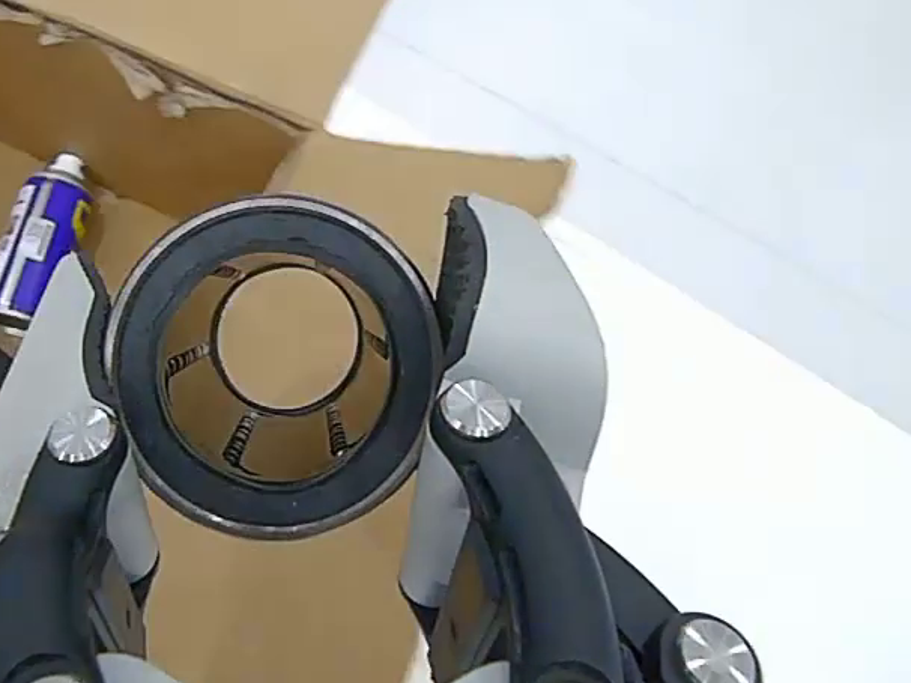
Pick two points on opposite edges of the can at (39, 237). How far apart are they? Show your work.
Actual span ~ 11.1 cm
Endpoints: (6, 323), (72, 154)
Span in the image = sqrt((72 - 6)**2 + (323 - 154)**2) = 181 px
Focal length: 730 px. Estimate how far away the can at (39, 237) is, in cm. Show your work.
Depth = focal length * actual span / span in the image = 730 * 11.1 / 181 = 44.8 cm
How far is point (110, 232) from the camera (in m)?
0.467
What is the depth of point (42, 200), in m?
0.439
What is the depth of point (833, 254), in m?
1.374
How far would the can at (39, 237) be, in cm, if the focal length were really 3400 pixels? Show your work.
Depth = focal length * actual span / span in the image = 3400 * 11.1 / 181 = 208.5 cm
